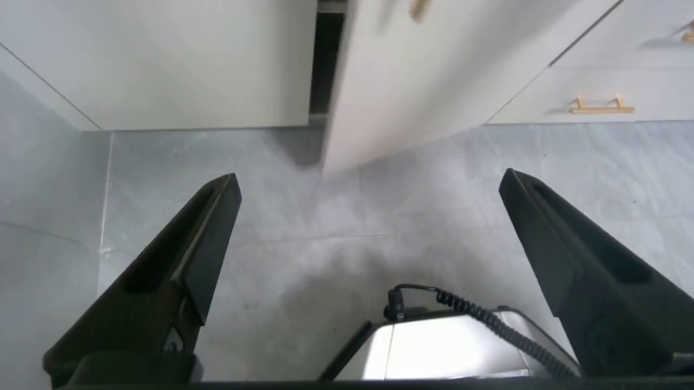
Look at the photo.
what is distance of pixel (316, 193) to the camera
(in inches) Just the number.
32.0
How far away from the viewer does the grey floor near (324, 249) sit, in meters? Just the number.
0.779
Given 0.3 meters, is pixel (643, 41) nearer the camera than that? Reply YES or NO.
NO.
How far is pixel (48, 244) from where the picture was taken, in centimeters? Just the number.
56.2
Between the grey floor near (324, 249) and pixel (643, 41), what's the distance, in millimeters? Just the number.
677
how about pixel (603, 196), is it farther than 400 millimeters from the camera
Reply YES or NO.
YES.
